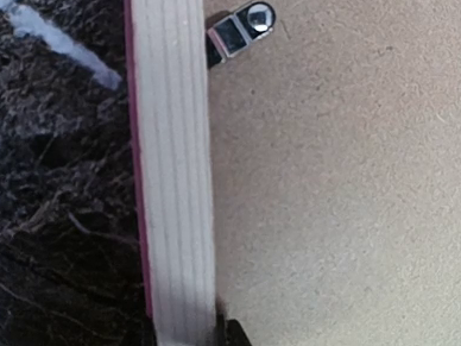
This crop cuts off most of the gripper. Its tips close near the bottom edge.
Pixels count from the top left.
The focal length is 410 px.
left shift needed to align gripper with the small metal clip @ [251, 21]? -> nope
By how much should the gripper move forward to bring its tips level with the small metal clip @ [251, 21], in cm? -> 2.8 centimeters
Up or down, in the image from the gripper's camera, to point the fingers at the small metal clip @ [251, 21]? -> up
